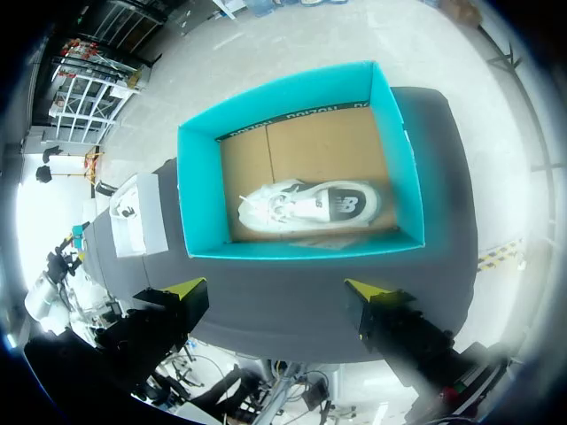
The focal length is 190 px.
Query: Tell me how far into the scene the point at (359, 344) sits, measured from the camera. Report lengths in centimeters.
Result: 36.7cm
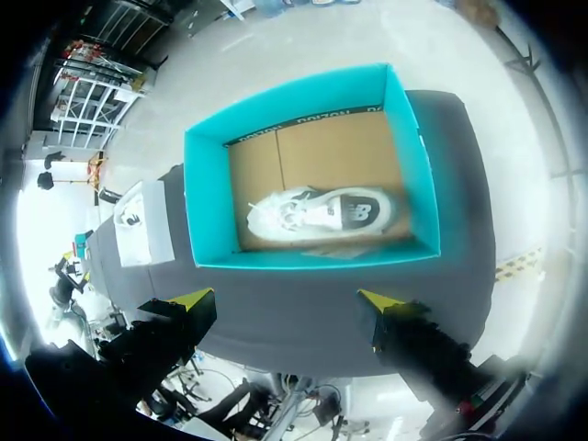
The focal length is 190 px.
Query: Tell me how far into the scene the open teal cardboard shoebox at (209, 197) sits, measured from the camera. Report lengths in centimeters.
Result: 39.7cm
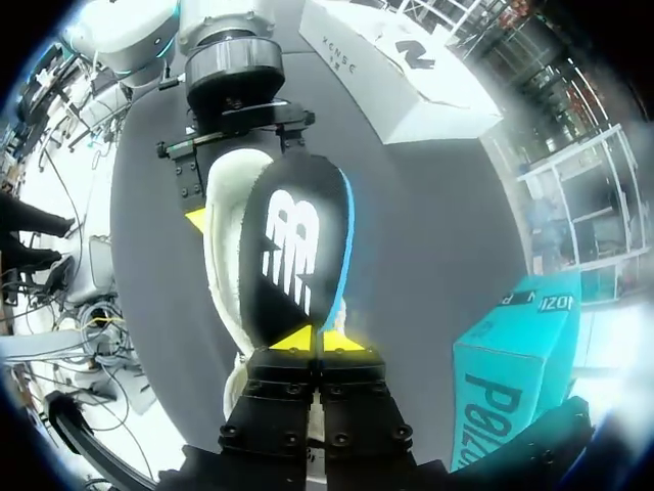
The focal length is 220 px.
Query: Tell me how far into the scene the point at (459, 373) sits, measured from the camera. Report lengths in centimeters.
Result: 23.2cm
